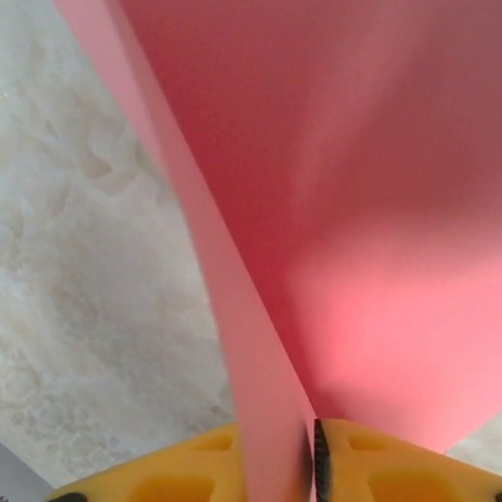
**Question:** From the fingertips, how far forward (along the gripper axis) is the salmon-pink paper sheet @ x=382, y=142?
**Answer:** Approximately 26 millimetres

